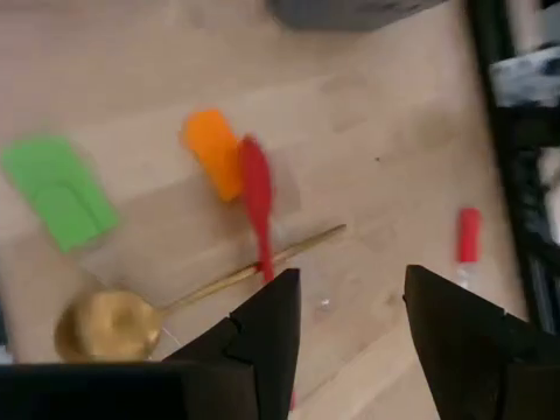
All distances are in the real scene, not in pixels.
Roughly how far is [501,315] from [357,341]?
0.872 ft

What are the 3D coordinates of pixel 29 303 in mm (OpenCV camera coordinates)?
(-131, 49, 209)

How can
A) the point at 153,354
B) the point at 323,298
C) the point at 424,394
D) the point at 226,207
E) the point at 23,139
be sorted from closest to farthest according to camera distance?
the point at 23,139, the point at 153,354, the point at 226,207, the point at 323,298, the point at 424,394

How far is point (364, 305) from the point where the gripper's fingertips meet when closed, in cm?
23.0

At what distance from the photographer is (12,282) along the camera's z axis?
20.5 centimetres

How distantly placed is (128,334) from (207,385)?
206 millimetres

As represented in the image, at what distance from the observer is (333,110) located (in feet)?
1.02

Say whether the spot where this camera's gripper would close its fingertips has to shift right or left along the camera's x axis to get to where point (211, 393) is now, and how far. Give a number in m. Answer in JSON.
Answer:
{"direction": "left", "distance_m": 0.028}

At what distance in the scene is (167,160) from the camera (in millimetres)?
246

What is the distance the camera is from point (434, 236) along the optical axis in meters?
0.37

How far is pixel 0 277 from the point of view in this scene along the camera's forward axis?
20.3cm

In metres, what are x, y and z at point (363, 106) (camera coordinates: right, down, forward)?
(0.074, -0.091, 0.329)

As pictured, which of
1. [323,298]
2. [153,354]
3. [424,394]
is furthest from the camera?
[424,394]

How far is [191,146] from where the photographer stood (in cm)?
25.3

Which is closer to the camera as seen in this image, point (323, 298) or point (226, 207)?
point (226, 207)

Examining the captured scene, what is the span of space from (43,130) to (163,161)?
6.3 centimetres

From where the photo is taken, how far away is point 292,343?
88mm

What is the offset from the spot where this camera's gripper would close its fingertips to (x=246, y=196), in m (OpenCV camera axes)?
(-0.042, -0.029, 0.146)

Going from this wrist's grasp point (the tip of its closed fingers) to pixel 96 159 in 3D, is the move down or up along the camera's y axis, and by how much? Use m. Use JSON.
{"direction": "up", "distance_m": 0.049}

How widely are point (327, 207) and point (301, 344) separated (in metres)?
0.11

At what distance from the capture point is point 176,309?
0.25 m

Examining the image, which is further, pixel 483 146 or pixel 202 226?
pixel 483 146

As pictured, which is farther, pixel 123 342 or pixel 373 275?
pixel 373 275

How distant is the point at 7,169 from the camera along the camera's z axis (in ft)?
0.68

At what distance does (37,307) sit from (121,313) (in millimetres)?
41

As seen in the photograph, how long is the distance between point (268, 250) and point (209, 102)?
10.8cm

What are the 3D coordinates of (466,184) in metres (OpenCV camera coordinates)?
(0.206, -0.028, 0.400)
